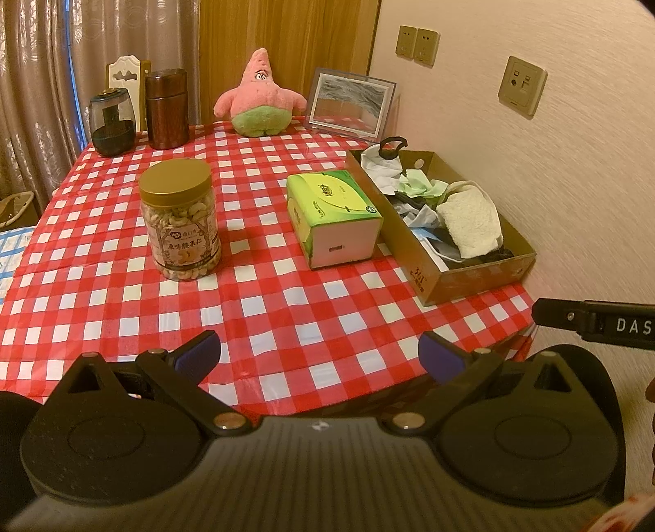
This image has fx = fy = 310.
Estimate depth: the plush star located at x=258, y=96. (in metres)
approximately 0.650 metres
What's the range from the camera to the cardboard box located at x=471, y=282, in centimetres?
approximately 38.3 centimetres
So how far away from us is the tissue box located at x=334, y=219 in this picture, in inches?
approximately 14.6 inches
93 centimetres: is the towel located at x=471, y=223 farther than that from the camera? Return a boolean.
false
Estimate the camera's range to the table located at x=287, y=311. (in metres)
approximately 0.365 metres
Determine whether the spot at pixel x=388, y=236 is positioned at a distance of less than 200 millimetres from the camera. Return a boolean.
false
